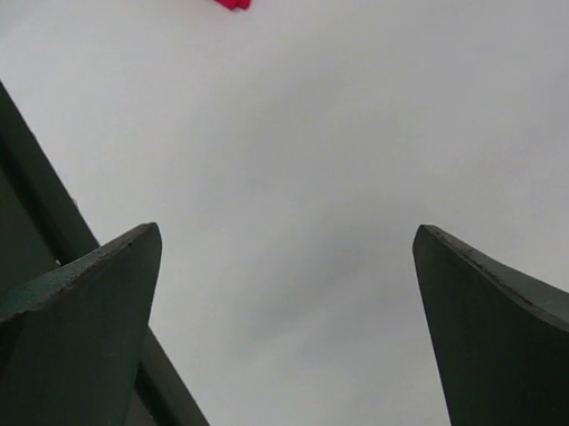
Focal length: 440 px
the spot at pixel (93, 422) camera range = 4 inches
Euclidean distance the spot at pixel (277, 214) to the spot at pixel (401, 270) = 4 inches
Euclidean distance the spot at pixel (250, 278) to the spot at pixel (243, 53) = 8 inches
